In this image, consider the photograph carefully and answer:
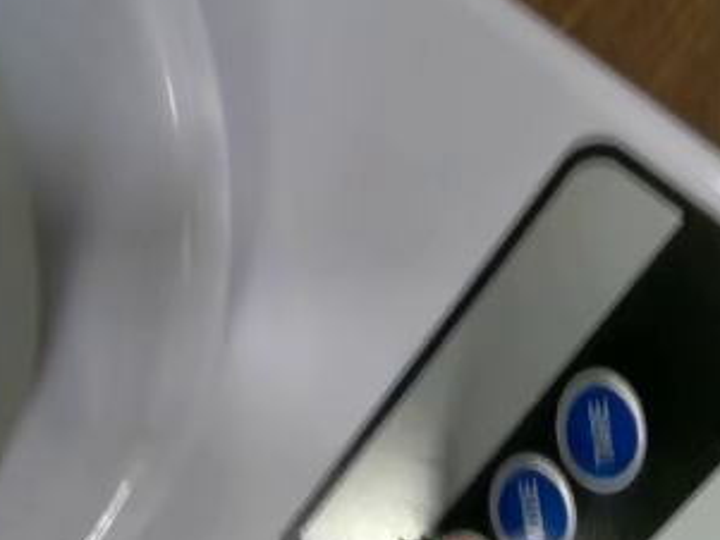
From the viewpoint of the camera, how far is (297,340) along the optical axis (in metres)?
0.100

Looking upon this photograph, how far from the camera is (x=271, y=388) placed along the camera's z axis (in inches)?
4.02

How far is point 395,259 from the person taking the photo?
95 millimetres

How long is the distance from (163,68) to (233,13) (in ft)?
0.037

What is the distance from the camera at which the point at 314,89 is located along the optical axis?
96mm

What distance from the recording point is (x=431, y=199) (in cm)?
9.3

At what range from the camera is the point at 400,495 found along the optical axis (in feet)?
0.332

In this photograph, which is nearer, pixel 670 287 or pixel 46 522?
pixel 670 287

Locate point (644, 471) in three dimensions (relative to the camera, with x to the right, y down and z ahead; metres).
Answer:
(0.036, 0.025, 0.093)

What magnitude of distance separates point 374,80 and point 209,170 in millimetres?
22

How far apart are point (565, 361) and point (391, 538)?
0.034 m

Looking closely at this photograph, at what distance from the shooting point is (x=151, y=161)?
0.305 ft

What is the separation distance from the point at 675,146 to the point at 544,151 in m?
0.015

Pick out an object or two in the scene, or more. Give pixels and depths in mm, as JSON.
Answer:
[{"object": "white scale", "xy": [417, 199], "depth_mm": 94}]

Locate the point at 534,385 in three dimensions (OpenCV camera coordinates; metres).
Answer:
(0.022, 0.014, 0.094)

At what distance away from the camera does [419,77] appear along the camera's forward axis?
0.303 ft
